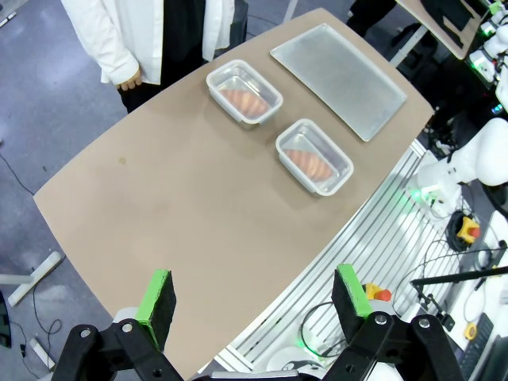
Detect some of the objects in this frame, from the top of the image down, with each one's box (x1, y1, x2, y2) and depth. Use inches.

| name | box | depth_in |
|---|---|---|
| translucent rectangular tray | [271, 24, 406, 141] | 33.5 |
| clear plastic container | [206, 60, 283, 126] | 30.5 |
| orange croissant | [221, 90, 269, 118] | 30.0 |
| clear plastic container | [275, 119, 354, 196] | 29.4 |
| orange croissant | [284, 149, 333, 182] | 28.8 |
| red emergency stop button | [468, 228, 481, 238] | 34.1 |
| red emergency stop button | [374, 290, 391, 302] | 28.3 |
| black keyboard | [459, 314, 494, 381] | 30.3 |

